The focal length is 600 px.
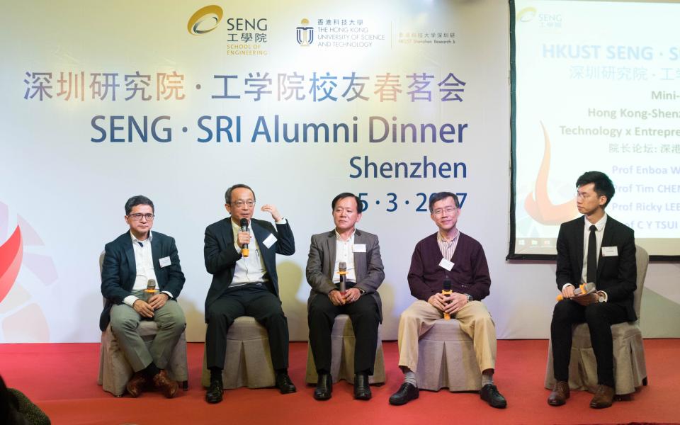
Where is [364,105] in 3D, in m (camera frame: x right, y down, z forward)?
(0.20, -0.89, 5.01)

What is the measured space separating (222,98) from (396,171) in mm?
1562

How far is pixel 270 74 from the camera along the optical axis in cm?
498

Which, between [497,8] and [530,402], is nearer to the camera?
[530,402]

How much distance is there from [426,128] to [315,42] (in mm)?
1166

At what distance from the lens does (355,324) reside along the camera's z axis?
369cm

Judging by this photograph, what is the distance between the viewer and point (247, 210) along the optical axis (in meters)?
3.99

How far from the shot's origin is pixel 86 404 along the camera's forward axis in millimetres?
3400

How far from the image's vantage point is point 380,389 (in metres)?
3.71

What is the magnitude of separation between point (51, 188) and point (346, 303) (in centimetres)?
280

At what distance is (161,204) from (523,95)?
10.2ft

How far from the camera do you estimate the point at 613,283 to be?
3.63 metres

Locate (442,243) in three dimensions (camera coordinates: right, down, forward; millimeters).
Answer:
(682, 205, 4016)

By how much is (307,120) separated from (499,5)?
1.86 m

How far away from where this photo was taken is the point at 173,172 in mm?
4961

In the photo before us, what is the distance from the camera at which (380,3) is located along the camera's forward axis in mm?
5020

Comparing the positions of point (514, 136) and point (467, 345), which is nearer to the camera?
point (467, 345)

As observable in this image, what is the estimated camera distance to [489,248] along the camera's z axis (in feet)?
16.5

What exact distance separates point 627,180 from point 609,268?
162 centimetres

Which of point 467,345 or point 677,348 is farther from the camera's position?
point 677,348

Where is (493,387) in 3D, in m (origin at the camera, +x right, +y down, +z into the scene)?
(0.86, 0.98, 3.40)
